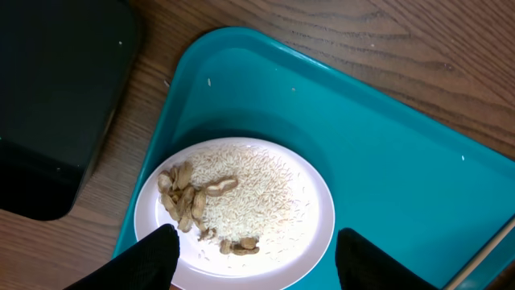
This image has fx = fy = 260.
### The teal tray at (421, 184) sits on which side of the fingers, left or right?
right

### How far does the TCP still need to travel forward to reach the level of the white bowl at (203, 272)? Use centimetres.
12.0

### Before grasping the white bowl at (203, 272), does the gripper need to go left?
yep

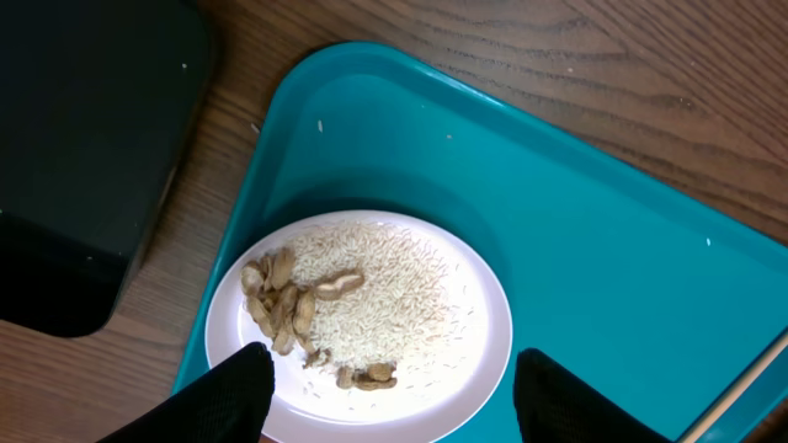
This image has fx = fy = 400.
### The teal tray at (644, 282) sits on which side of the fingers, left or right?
right

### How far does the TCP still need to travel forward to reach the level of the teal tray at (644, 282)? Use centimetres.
14.9

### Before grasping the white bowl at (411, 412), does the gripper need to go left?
nope

